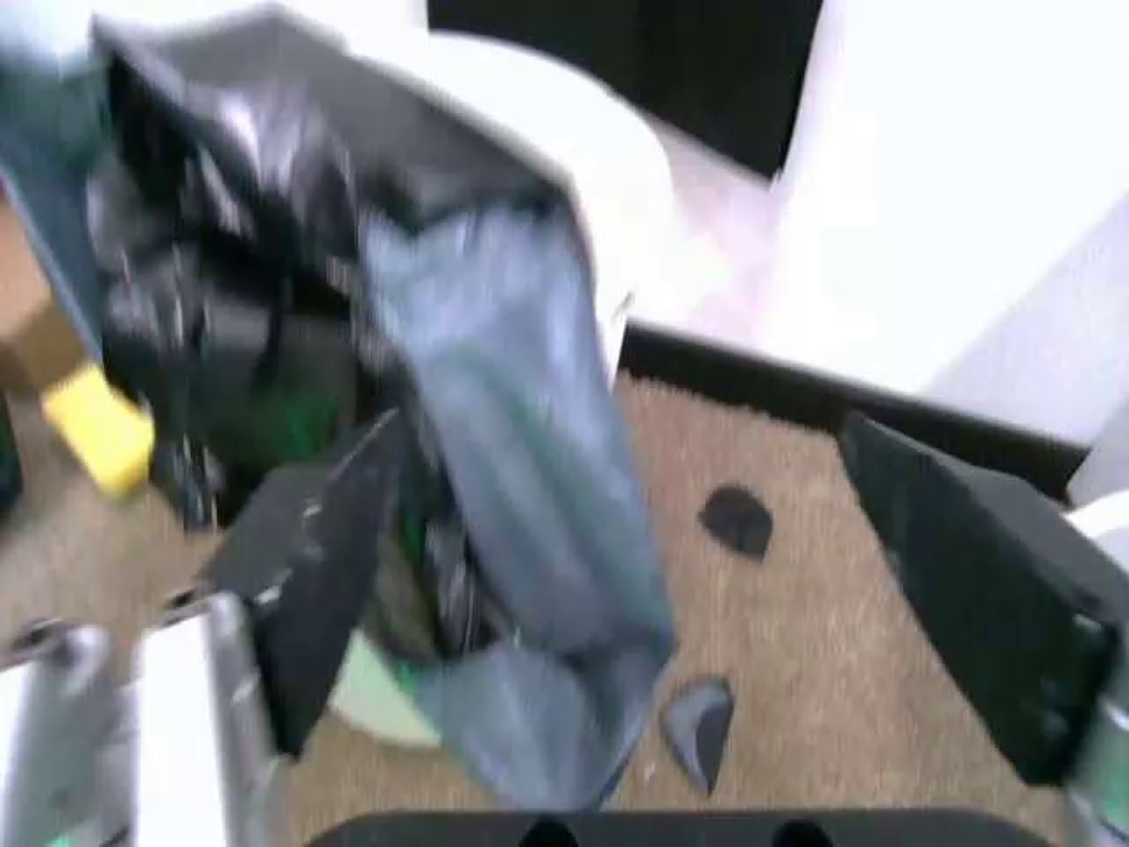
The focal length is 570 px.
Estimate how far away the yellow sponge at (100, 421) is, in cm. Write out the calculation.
Real size ≈ 11.4 cm
Edge pixels: (67, 377), (144, 478)
Size in pixels = sqrt((144 - 67)^2 + (478 - 377)^2) = 127 px
Distance = focal length * real size / size in pixels = 570 * 11.4 / 127 = 51.2 cm
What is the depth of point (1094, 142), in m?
0.41
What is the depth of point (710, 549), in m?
0.49
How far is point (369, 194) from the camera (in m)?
0.17
